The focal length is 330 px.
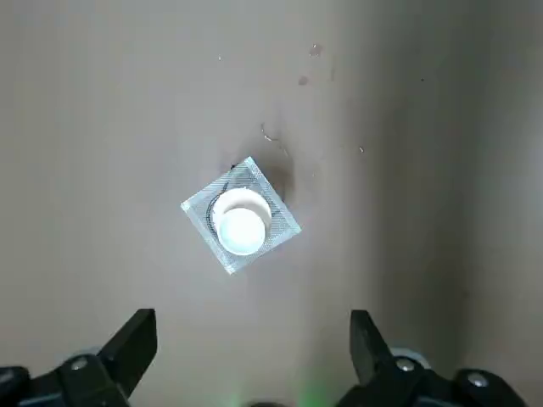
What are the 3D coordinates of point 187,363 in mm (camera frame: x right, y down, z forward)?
(-178, 325, 684)

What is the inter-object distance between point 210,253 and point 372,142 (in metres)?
0.35

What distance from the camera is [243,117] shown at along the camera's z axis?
56.3cm

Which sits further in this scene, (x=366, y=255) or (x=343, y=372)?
(x=343, y=372)

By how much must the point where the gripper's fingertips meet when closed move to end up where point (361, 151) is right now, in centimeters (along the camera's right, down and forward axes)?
(15.9, -14.8, 40.4)

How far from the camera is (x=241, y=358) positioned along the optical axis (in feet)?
2.20

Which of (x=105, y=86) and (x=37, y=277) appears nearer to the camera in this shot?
(x=105, y=86)

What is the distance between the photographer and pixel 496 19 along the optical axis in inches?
19.72

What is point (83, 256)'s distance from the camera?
646mm

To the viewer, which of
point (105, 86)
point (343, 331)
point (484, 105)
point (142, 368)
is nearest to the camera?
point (142, 368)

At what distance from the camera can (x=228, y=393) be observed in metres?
0.69

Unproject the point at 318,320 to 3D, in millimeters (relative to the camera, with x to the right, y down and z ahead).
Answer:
(89, 219, 639)

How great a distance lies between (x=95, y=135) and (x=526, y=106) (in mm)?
731

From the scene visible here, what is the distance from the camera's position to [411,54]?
0.52 m

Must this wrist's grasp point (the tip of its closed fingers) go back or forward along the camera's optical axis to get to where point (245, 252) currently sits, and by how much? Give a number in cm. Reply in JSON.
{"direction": "forward", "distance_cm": 29.9}

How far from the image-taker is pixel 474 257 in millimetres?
586

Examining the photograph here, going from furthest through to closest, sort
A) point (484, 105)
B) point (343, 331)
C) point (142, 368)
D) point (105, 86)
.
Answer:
point (343, 331), point (105, 86), point (484, 105), point (142, 368)

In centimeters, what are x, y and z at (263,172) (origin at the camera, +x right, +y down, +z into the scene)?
(-1.7, -6.3, 58.1)

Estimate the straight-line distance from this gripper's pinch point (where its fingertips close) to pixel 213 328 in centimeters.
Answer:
55.1

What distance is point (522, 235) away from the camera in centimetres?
57.1

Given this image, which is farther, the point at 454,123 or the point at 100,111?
the point at 100,111

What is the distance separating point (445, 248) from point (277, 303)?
0.33m

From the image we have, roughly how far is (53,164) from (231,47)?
392mm

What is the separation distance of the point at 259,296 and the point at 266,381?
19.4 cm

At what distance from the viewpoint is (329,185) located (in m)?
0.58

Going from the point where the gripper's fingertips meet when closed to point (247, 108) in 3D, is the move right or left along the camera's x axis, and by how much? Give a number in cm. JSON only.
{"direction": "left", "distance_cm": 3.5}

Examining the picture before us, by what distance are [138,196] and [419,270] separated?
1.754 ft
